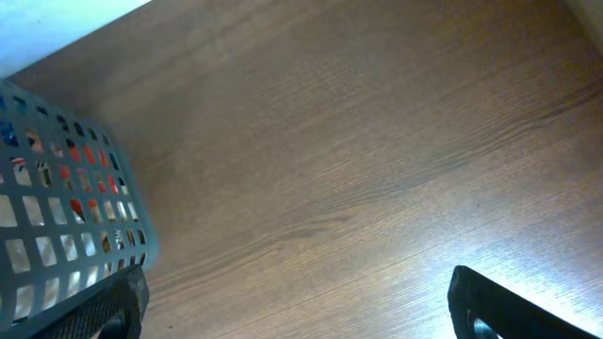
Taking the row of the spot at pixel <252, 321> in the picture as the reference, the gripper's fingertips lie above it.
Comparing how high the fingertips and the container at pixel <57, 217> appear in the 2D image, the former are lower.
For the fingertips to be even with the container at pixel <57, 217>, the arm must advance 6 in.
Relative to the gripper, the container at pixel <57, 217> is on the left.
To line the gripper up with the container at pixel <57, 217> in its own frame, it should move 8 in to the left and 3 in down.
